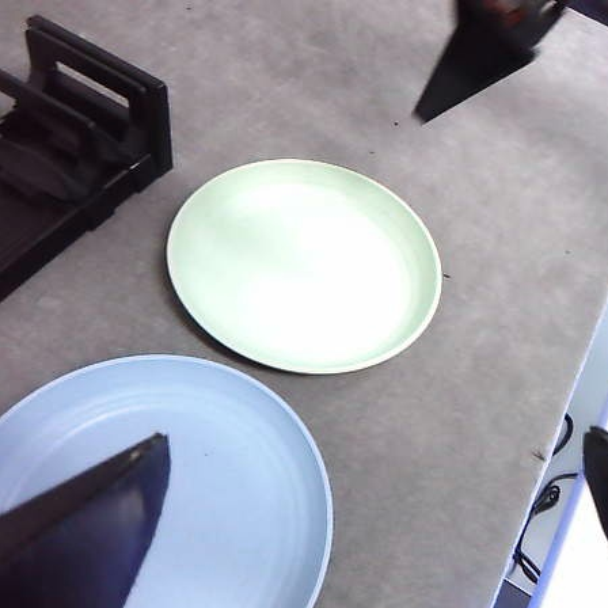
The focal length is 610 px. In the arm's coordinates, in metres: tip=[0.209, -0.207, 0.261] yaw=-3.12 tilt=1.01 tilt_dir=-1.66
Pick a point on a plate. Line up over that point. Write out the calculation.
Plate: at (306, 268)
Going straight down, the gripper lands: below the picture
Gap right in the picture ≈ -0.014 m
Gap up in the picture ≈ 0.261 m
Picture right, in the arm's axes = (cos(yaw), sin(yaw)) = (cos(-3.12), sin(-3.12)) = (-1.000, -0.022)
Picture up, in the arm's axes = (-sin(yaw), cos(yaw)) = (0.022, -1.000)
Move = gap right × picture right + gap up × picture up = -0.014 × (-1.000, -0.022) + 0.261 × (0.022, -1.000) = (0.020, -0.261) m
New position = tip + move = (0.209, -0.207) + (0.020, -0.261) = (0.229, -0.468) m
Length of the move = √(0.020² + (-0.261)²) = 0.262 m
Lined up before the move (within 0.02 m)? 0.262 ≥ 0.02, so no
